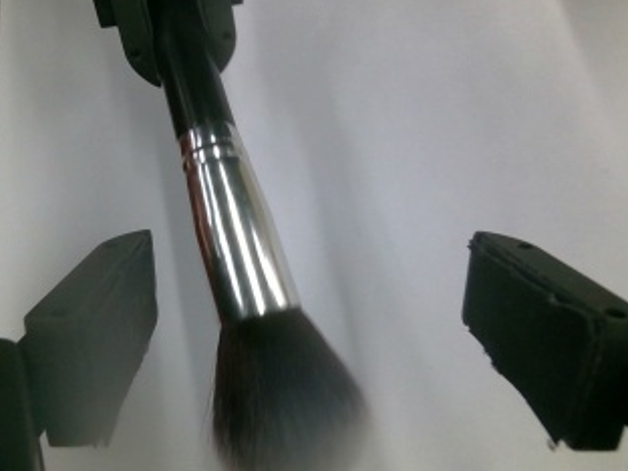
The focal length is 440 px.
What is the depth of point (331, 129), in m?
0.196
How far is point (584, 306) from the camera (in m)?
0.066
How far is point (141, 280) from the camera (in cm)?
8.9
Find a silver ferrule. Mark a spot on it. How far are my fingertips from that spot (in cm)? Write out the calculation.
Where the fingertips would meet: at (305, 254), depth ≈ 11.2 cm
Silver ferrule: at (248, 276), depth ≈ 10.0 cm
Ahead = object depth − fingertip depth = 10.0 − 11.2 = -1.2 cm
Right of the fingertips ≈ -1.4 cm
Down from the fingertips ≈ 0.5 cm
Total distance = √(ahead² + right² + down²) = √((-1.2)² + (-1.4)² + 0.5²) = 1.9 cm
